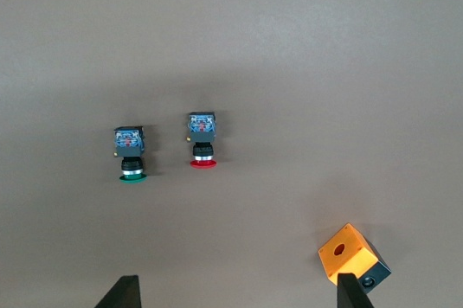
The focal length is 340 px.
Along the tool's pointing axis, how far past the tip is the red-capped button at x=202, y=142 (millimetres)? Just the number.
Answer:
319
Report the green-capped button at x=131, y=157's offset above or below the gripper's aim line in the gripper frame. In millimetres, please. Just the number. Use signs: + is down.
Answer:
-24
Horizontal alignment with the orange box at x=352, y=259 requires moving which way, left or right?
Answer:
right
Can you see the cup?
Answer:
No
